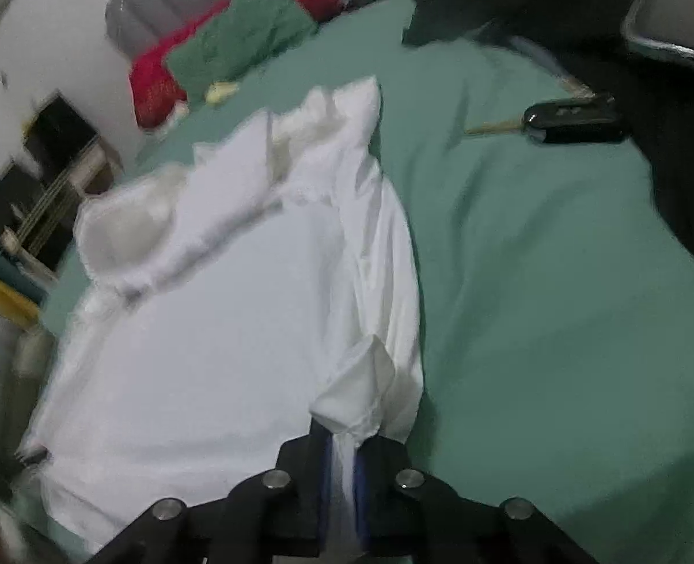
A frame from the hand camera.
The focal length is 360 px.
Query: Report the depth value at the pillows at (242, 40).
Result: The camera is 96.3 centimetres from the pillows at (242, 40).
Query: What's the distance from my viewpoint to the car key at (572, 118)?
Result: The depth is 16.8 centimetres.
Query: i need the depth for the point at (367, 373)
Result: It's about 11.1 centimetres away.
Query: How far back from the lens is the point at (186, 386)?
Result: It's about 20.2 centimetres away.
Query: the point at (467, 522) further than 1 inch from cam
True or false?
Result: true
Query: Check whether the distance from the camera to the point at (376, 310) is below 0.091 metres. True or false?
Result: false
